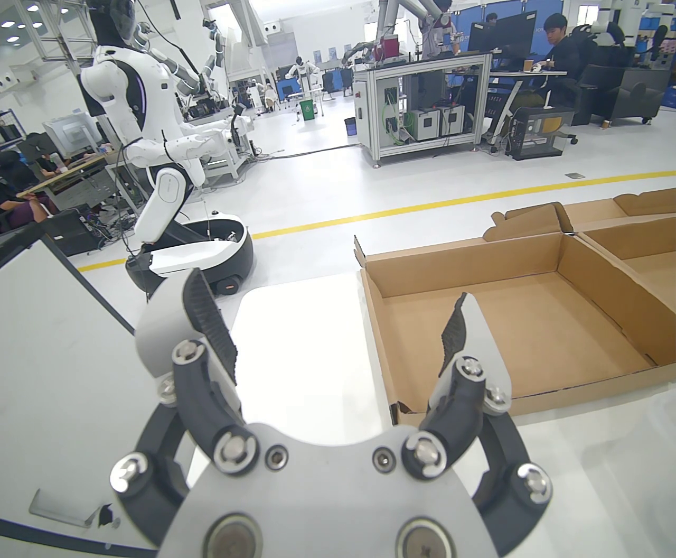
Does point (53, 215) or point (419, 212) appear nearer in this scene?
point (419, 212)

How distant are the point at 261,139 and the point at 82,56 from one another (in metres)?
2.832

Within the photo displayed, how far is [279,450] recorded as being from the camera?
6.2 centimetres

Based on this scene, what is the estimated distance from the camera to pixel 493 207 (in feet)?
6.088

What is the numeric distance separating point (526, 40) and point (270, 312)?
329.3 cm

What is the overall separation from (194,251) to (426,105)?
9.908 ft

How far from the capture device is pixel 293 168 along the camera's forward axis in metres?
3.390

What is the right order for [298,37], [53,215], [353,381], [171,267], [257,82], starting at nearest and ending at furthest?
[353,381] → [171,267] → [53,215] → [298,37] → [257,82]

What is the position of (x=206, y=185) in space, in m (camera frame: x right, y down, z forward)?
(-1.724, -1.357, 3.474)

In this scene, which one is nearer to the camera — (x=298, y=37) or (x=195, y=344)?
(x=195, y=344)

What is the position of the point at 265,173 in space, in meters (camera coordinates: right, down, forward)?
(-0.877, -1.515, 3.455)

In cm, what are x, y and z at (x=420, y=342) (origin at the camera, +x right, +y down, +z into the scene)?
(12.3, 8.0, 34.0)

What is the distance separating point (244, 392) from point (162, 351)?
296 mm

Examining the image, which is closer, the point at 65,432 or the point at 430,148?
the point at 65,432

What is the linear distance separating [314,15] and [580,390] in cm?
781.0

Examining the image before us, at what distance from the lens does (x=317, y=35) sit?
5.428 meters

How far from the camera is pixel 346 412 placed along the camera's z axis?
301mm

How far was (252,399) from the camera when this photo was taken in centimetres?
33.0

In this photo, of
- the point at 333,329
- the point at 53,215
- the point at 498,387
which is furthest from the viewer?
the point at 53,215

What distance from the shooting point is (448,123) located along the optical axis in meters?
2.680

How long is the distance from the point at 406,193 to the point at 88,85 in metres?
2.140

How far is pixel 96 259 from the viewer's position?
94.52 inches

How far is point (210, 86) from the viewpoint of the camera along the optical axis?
3179 mm
